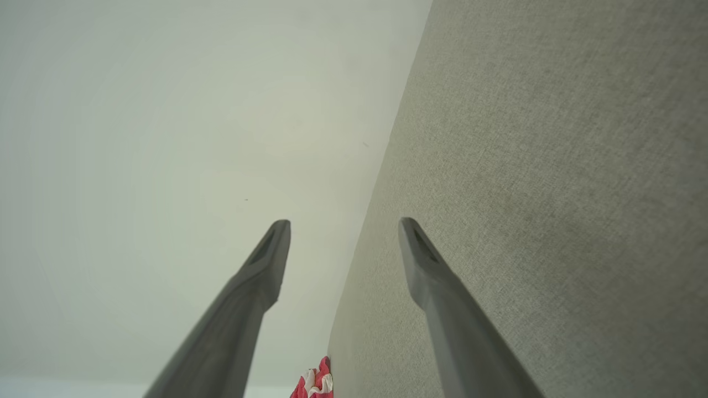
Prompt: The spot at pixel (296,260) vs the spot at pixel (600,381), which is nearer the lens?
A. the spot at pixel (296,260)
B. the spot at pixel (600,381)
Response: B.

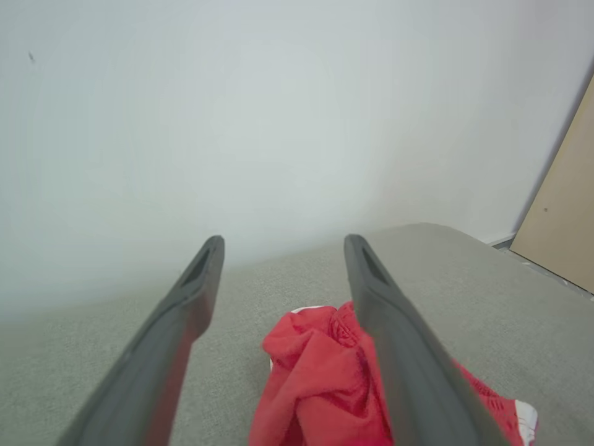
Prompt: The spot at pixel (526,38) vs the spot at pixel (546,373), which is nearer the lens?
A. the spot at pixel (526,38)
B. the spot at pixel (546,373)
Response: B.

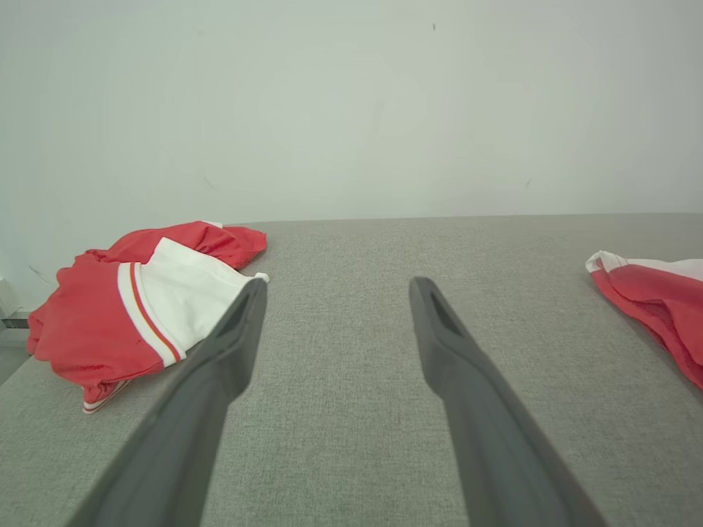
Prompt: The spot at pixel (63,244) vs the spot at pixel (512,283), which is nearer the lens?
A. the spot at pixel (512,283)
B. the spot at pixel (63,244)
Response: A.

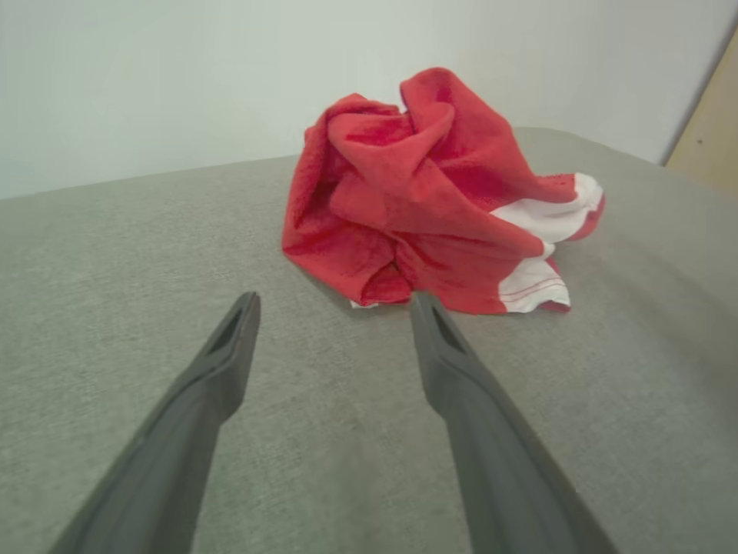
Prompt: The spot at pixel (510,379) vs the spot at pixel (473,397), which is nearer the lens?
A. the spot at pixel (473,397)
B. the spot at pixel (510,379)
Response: A.

